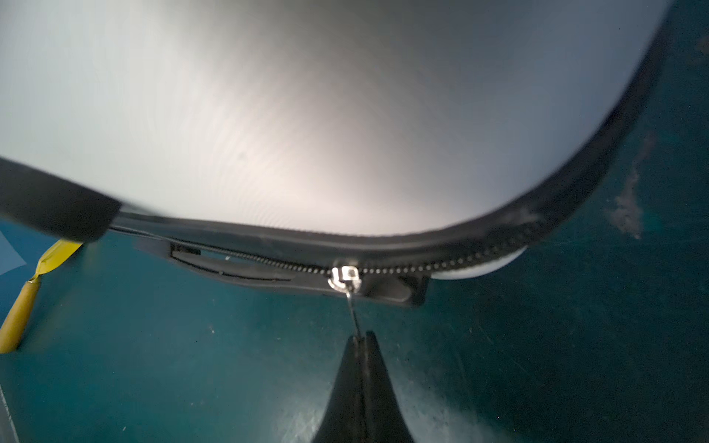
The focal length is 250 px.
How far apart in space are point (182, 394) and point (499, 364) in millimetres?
256

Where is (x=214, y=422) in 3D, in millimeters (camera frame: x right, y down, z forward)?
(-111, 159, 195)

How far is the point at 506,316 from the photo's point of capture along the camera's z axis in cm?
13.7

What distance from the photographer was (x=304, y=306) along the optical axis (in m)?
0.195

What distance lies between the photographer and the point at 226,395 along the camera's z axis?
19.8 centimetres

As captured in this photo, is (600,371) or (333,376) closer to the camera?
(600,371)

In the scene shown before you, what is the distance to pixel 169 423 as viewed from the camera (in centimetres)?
21.4

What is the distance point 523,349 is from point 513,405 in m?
0.025

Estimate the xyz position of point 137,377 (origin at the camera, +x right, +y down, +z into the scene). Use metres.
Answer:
(-0.221, 0.163, 0.252)

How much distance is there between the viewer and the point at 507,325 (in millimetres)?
135

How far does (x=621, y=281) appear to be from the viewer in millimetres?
121

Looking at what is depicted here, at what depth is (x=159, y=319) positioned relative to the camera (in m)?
0.268

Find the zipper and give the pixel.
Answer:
(499,245)

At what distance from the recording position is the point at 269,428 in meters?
0.174

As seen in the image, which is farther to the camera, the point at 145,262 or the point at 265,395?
the point at 145,262

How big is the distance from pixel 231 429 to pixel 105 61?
0.772ft

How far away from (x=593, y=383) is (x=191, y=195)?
7.02 inches

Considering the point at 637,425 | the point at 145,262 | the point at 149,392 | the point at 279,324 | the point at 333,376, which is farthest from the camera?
the point at 145,262
